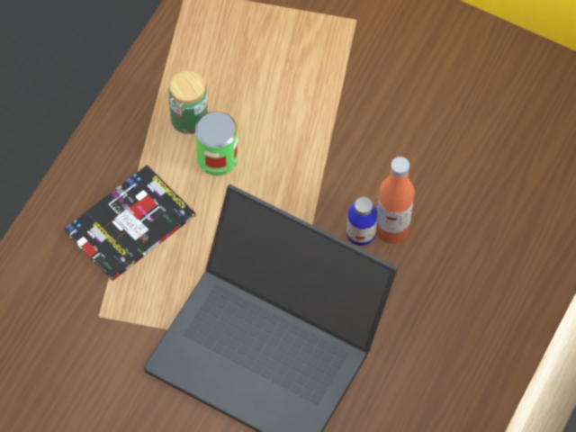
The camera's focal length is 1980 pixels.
In camera coordinates, the book has a depth of 3.49 meters.
From the image, the width of the jar is estimated at 0.07 meters.
The bottle at 362,221 is at a depth of 3.42 meters.
The range from the camera to the laptop is 3.41 meters.
The depth of the jar is 3.49 meters.
